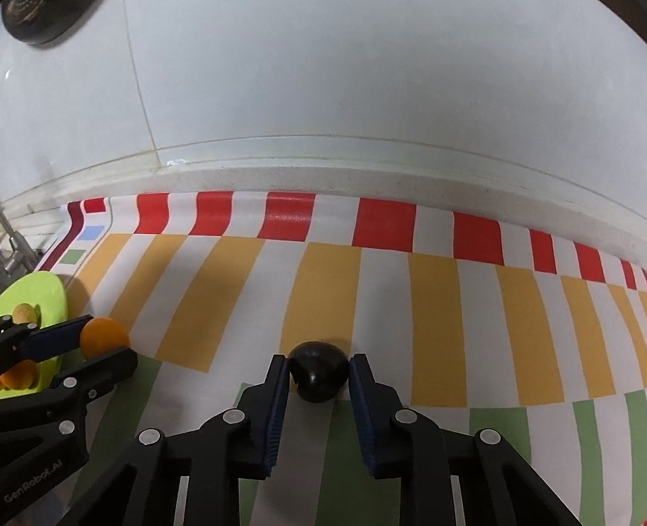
The camera is separated from pixel (187, 164) by 22.1 cm.
The estimated depth of pixel (321, 176) from the camera is 20.8 cm.
Relative to the camera, pixel (353, 376) sits at a depth of 10.4 cm.
The scene depth at pixel (91, 173) is 23.2 cm.
The range from the camera to pixel (291, 273) is 18.5 cm.
